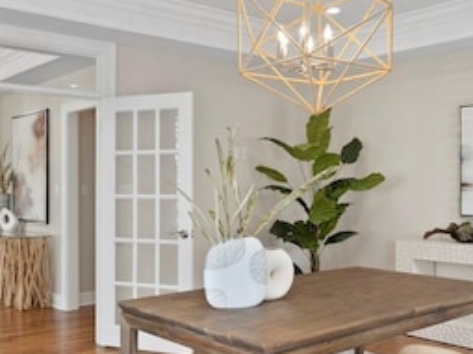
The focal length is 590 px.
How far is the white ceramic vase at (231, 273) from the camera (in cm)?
240.0
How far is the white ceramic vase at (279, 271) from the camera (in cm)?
256.6
